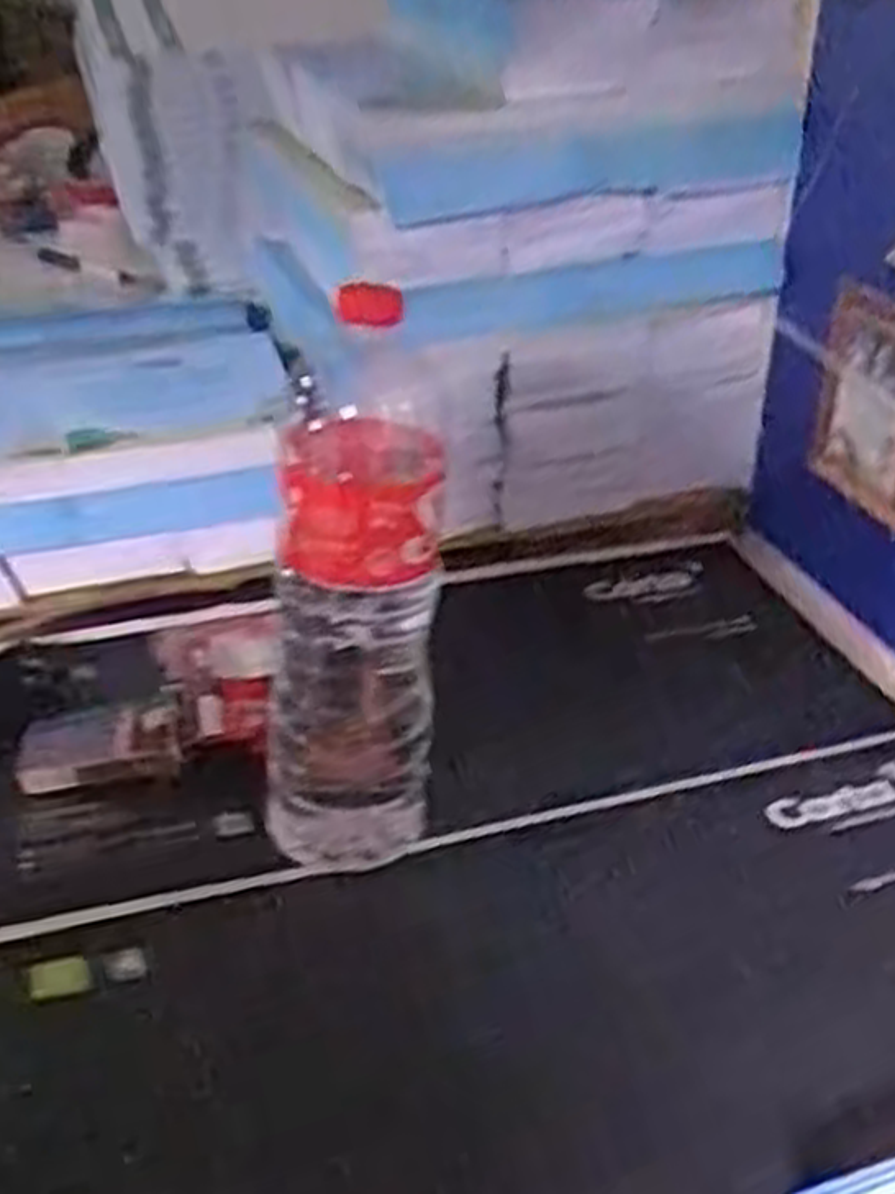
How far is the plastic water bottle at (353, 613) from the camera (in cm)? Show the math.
Edge pixels: (368, 282), (345, 870)
True span: about 30.3 cm
Span in the image = sqrt((368 - 345)^2 + (870 - 282)^2) = 588 px
Focal length: about 1310 px
Distance = focal length * true span / span in the image = 1310 * 30.3 / 588 = 67.5 cm
